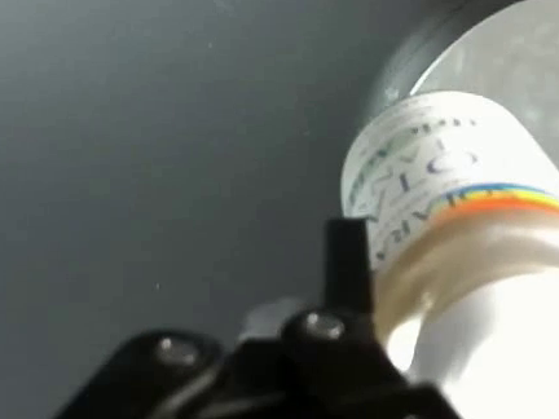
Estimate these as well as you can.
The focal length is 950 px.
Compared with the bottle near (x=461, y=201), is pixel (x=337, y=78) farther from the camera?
Yes.

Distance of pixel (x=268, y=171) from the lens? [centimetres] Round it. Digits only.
34

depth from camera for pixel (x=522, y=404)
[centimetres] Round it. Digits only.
15

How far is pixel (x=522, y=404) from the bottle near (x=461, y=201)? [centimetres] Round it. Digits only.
4

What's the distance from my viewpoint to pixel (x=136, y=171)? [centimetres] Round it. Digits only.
34

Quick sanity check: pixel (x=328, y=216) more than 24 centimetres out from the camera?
Yes.

